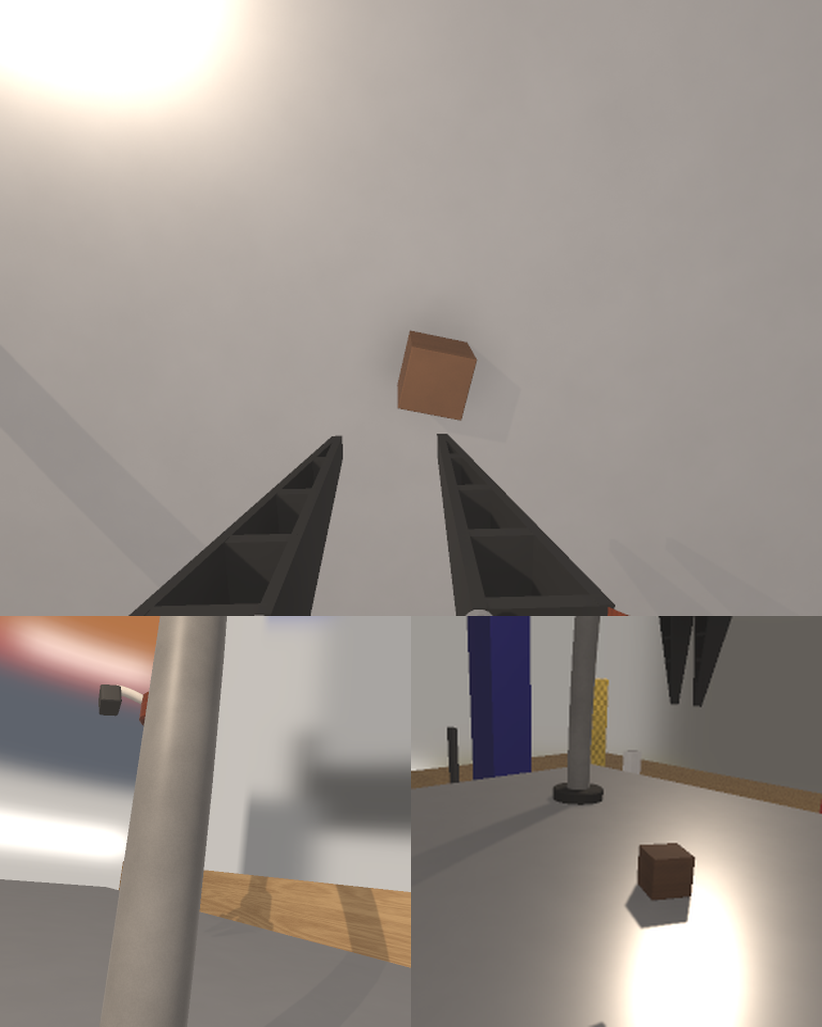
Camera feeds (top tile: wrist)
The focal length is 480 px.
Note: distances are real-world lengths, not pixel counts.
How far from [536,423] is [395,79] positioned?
10.64 inches

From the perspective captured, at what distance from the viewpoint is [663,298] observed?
35.9 cm

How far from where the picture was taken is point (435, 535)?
392 millimetres

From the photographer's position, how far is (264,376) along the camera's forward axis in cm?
35.9

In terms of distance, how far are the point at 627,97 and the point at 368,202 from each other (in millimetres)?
190

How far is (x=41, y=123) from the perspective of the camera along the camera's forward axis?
0.32m

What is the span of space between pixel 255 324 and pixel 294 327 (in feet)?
0.09

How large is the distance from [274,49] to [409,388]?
0.783 feet

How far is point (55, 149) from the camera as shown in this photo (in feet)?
1.05

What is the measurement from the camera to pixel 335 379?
361mm

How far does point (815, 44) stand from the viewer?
326mm

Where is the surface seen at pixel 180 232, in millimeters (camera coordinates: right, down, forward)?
(-160, -53, 335)

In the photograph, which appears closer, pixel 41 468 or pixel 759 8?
pixel 759 8

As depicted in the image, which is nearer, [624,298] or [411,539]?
[624,298]

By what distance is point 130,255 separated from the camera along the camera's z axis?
33.7cm

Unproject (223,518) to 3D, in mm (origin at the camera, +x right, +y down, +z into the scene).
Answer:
(-149, 167, 381)

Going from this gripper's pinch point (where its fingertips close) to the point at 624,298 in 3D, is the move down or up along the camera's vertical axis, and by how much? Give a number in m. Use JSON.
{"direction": "up", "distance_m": 0.056}

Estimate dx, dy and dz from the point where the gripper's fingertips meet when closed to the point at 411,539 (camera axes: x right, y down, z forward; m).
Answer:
(0.008, 0.140, 0.221)

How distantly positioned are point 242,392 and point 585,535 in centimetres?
29.8

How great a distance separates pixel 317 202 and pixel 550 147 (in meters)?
0.17

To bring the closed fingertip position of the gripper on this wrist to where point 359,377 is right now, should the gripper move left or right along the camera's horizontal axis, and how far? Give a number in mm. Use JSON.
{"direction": "left", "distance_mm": 31}

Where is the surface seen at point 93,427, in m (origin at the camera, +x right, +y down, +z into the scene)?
(-0.239, 0.090, 0.362)

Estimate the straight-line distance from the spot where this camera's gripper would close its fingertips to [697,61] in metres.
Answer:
0.33

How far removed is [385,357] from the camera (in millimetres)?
359
